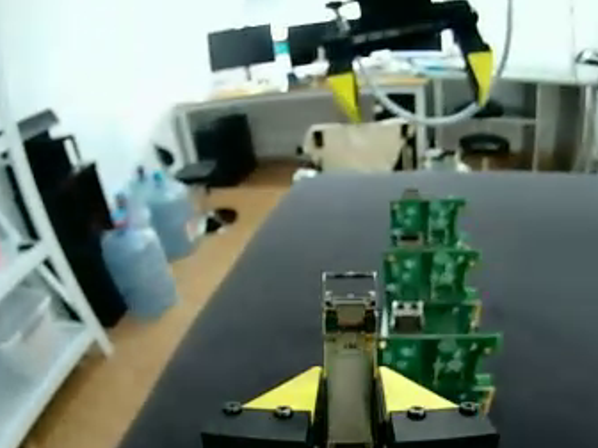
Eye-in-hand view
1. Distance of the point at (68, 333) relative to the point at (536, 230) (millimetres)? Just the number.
1661
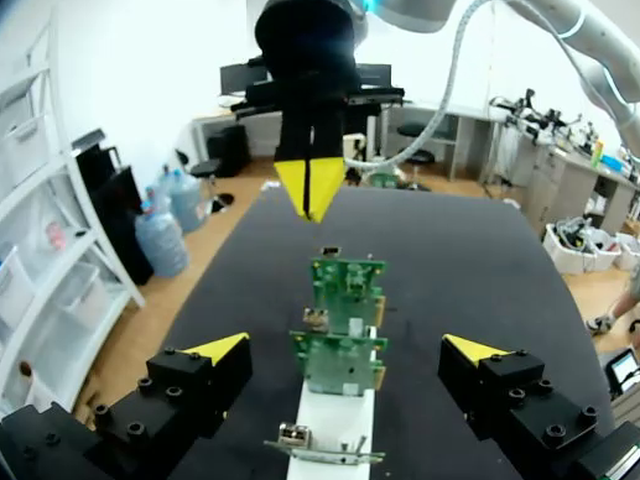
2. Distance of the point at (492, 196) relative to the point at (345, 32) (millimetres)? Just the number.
2517
